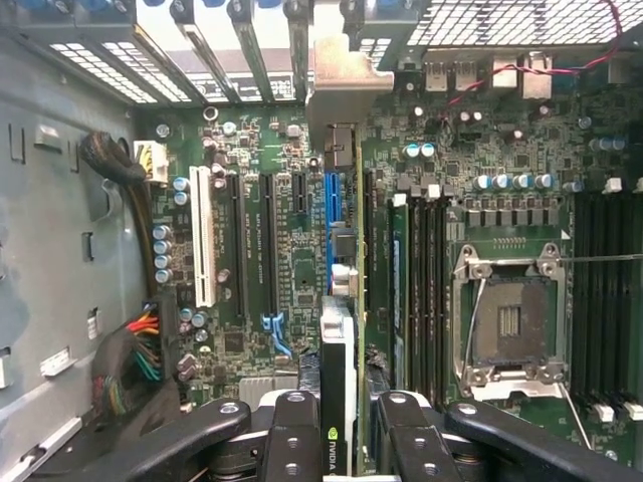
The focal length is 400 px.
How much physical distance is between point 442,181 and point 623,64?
12.0 cm

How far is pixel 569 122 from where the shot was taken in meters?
0.254

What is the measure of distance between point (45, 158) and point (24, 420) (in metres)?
0.104

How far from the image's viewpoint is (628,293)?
0.860ft

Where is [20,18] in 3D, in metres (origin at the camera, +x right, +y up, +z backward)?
(-0.106, 0.080, -0.138)

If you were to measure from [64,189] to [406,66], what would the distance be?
0.617 ft

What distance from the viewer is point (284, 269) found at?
25.6cm

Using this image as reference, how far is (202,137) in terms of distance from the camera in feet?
0.814

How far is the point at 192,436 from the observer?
8.5 centimetres

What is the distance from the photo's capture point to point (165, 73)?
0.624 ft

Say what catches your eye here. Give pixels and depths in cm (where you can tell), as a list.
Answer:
- motherboard (252, 151): 25.0 cm
- silver end bracket (347, 84)

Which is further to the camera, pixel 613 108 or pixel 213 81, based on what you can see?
pixel 613 108

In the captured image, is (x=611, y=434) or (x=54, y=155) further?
(x=611, y=434)

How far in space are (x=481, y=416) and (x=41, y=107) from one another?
19.5 cm

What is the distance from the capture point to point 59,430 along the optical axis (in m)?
0.166

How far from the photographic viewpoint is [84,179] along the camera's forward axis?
0.193m

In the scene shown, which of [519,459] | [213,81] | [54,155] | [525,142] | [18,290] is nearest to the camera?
[519,459]

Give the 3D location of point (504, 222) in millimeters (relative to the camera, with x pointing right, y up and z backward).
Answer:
(117, 15, -251)
